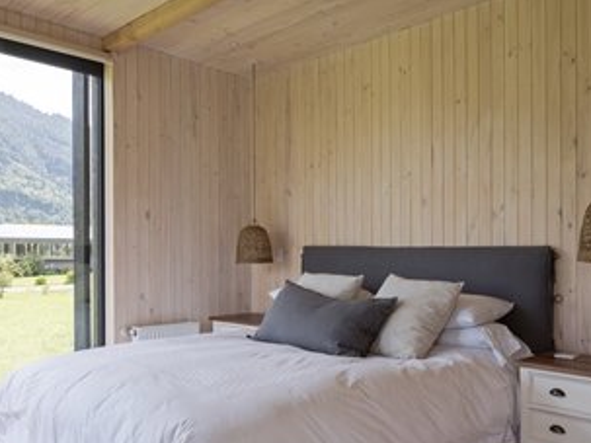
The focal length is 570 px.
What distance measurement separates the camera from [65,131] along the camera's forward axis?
14.7 feet

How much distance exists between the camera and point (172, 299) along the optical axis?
4.67 meters

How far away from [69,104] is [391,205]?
2427mm

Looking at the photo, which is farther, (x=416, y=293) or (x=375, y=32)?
(x=375, y=32)

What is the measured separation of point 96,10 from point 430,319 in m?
2.94

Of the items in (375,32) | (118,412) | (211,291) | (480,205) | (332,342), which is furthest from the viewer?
(211,291)

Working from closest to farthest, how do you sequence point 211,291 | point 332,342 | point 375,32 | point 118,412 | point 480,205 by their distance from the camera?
point 118,412 → point 332,342 → point 480,205 → point 375,32 → point 211,291

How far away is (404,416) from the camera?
2244 mm

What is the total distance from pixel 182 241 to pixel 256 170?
0.92 metres

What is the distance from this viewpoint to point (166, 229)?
4.66m

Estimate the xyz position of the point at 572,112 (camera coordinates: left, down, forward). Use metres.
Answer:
(-1.51, -0.60, 2.96)

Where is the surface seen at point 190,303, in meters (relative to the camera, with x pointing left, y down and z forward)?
(0.82, 0.67, 4.78)

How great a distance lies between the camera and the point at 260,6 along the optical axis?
3.82 m

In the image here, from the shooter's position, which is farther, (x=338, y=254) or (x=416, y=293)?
(x=338, y=254)

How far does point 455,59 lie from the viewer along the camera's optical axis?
11.8 ft

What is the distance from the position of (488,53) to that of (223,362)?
2379mm

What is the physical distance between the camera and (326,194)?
450 centimetres

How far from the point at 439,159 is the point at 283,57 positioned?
1721mm

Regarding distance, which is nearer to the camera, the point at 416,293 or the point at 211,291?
the point at 416,293

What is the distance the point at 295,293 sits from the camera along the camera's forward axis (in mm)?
3283

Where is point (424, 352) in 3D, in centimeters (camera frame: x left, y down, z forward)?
(-65, 66, 276)

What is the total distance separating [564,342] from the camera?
2940 mm

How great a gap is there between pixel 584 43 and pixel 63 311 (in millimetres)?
3847
